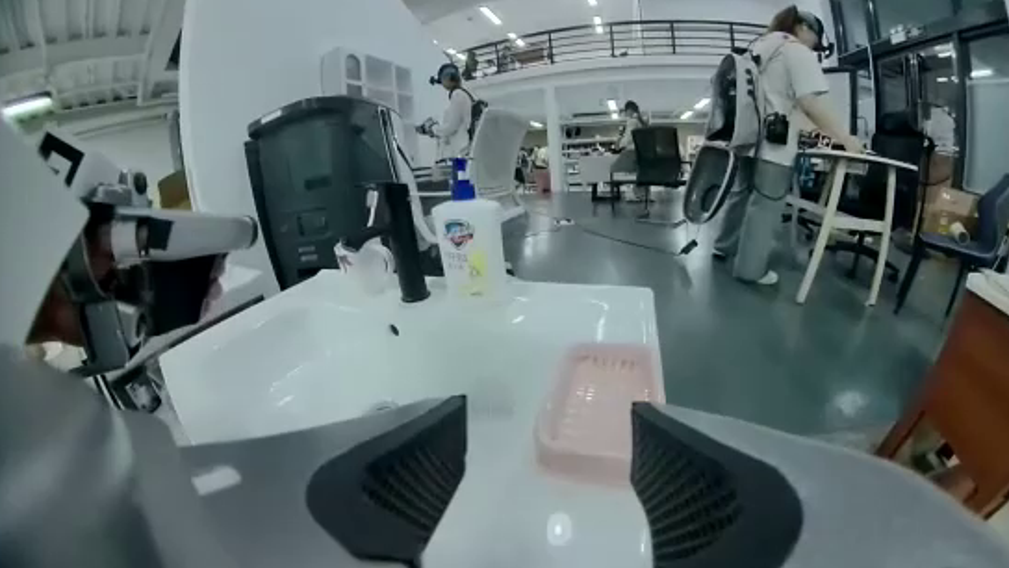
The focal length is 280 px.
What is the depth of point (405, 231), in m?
0.37
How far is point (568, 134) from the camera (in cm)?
561.9
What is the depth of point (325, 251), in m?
0.95
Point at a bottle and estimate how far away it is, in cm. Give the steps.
Pixel: (466, 221)
Edges: (462, 173), (473, 295)
Apparent span = √((473 − 462)² + (295 − 173)²) = 122 px
Actual span ≈ 15.6 cm
Depth = focal length × actual span / apparent span = 280 × 15.6 / 122 = 35.8 cm
